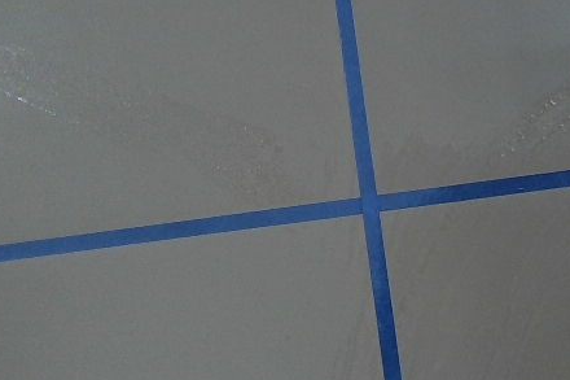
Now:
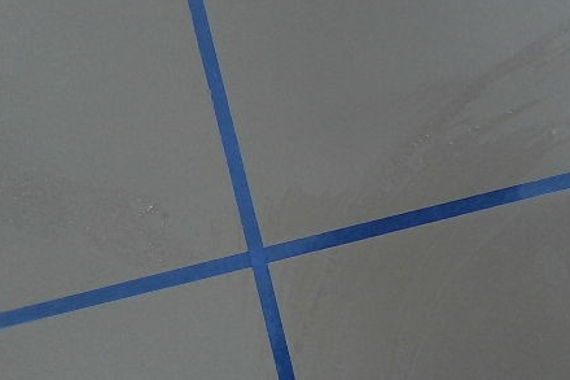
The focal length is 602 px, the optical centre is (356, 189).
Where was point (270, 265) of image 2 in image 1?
[382, 214]
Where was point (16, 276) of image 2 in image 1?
[114, 197]
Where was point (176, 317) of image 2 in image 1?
[277, 258]
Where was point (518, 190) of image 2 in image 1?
out of view
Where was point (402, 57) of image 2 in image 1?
[540, 16]
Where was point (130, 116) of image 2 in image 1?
[254, 45]
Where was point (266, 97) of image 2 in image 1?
[396, 41]
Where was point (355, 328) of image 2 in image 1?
[466, 292]
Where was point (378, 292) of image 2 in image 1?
[494, 256]
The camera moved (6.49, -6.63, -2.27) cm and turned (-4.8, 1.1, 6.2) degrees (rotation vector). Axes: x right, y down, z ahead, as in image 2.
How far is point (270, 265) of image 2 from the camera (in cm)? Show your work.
In image 1: (382, 214)
Lens distortion: small
Without the rotation = (382, 214) rotated by (4.8, -1.1, -6.2) degrees = (370, 161)
Parallax in y = 161 - 265 = -104 px
Pixels from centre = 161 - 189 = -28 px
Depth = (focal length * move down - pixels from centre * move ahead) / parallax = (602 * (-6.63) - (-28) * (-2.27)) / (-104) = (-3991.26 - 63.56) / (-104) = -4054.82 / (-104) = 39.0 cm
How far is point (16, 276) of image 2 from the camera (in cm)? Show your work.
In image 1: (114, 197)
Lens distortion: small
Without the rotation = (114, 197) rotated by (4.8, -1.1, -6.2) degrees = (100, 173)
Parallax in y = 173 - 276 = -103 px
Pixels from centre = 173 - 189 = -16 px
Depth = (focal length * move down - pixels from centre * move ahead) / parallax = (602 * (-6.63) - (-16) * (-2.27)) / (-103) = (-3991.26 - 36.32) / (-103) = -4027.58 / (-103) = 39.1 cm
